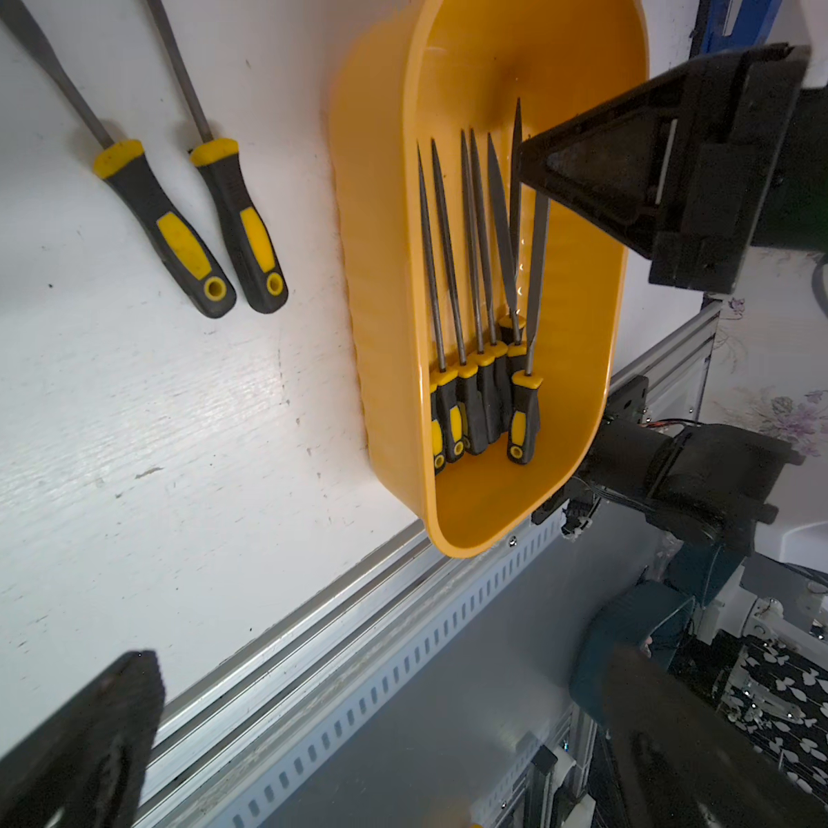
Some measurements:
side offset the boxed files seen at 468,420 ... 5.3 centimeters to the right
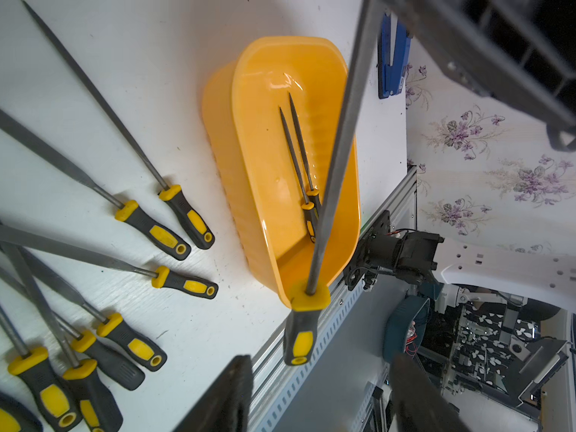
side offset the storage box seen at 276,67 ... 5.1 centimeters to the left
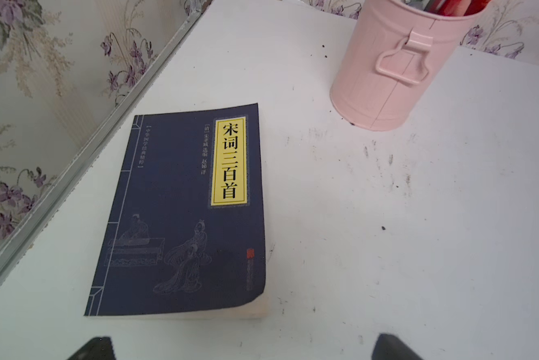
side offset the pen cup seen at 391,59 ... 12.5 centimeters to the right
